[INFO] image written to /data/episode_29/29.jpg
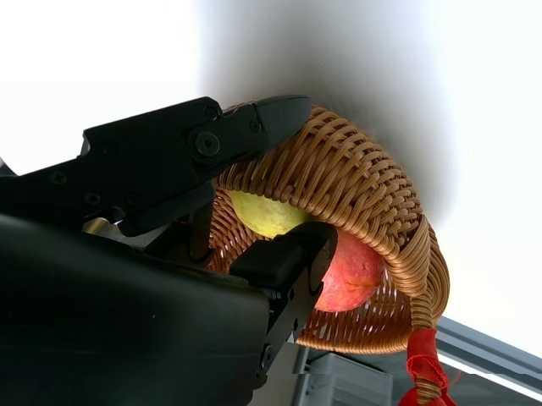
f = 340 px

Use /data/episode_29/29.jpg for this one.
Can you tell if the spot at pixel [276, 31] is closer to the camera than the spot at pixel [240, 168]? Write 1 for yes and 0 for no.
0
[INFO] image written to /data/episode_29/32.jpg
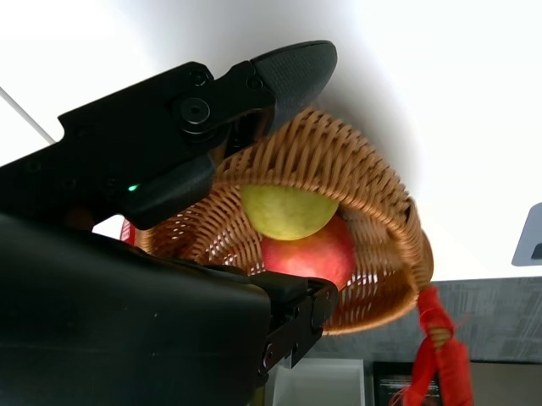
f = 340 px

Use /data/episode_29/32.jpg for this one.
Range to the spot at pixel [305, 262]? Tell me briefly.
About 20.1 cm.
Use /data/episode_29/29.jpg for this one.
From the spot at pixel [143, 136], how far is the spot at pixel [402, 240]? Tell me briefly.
Estimated: 11.5 cm.
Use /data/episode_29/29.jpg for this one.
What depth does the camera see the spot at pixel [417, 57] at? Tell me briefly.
I'd estimate 14.6 cm.
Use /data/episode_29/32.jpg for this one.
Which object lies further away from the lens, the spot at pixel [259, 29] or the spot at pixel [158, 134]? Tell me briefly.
The spot at pixel [259, 29].
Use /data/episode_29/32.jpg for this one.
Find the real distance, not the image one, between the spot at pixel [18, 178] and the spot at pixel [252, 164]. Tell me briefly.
Straight line: 8.2 cm.
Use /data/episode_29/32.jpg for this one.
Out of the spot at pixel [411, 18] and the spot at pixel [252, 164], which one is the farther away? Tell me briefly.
The spot at pixel [411, 18].
